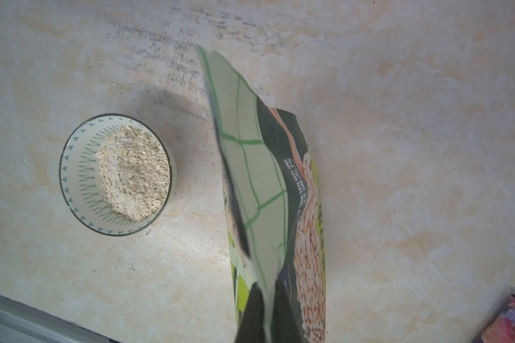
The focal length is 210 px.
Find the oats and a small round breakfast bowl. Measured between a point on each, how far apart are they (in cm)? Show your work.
Oats: at (132, 172), depth ≈ 22.9 cm
Small round breakfast bowl: at (79, 172), depth ≈ 22.4 cm
Offset across the image ≈ 5.3 cm
Depth offset = 22.9 - 22.4 = 0.5 cm
Distance = √(offset across the image² + depth offset²) = √(5.3² + 0.5²) = 5.3 cm
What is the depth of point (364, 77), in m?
0.26
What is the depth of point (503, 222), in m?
0.25
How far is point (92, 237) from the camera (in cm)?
28.5
